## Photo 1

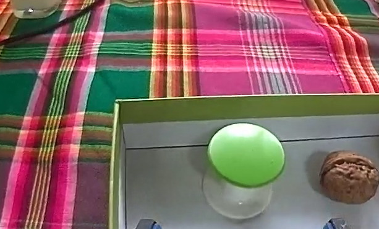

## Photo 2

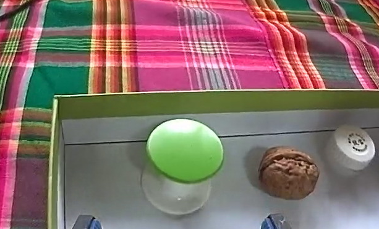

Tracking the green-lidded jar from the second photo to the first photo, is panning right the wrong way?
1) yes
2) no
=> 2
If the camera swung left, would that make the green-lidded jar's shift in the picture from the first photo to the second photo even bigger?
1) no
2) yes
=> 1
